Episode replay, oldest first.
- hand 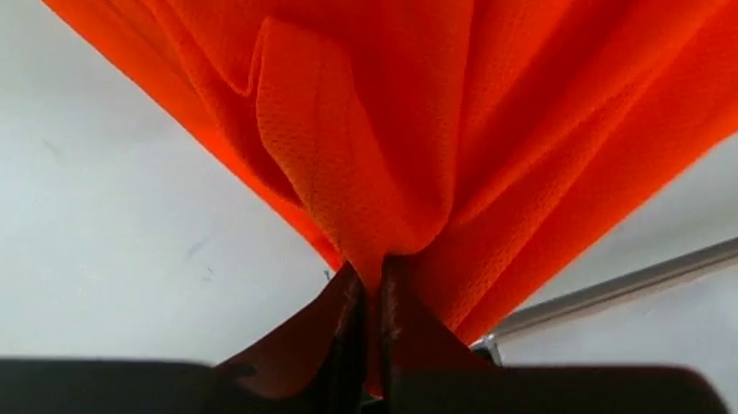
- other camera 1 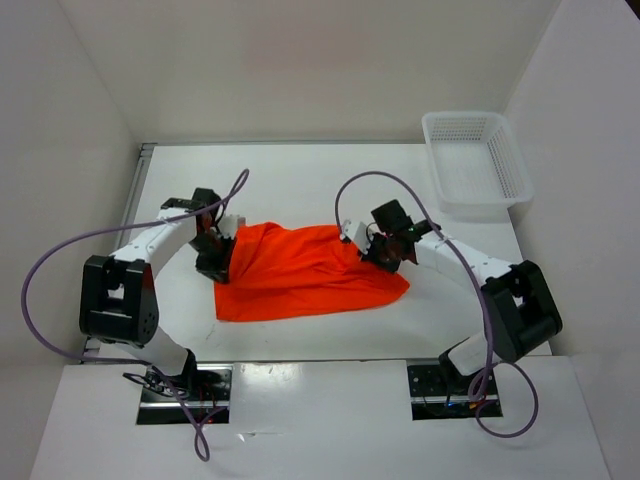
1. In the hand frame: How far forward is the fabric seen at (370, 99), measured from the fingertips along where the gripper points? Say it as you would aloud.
thirty-six millimetres
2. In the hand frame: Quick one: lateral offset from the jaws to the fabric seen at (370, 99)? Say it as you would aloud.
left by two millimetres
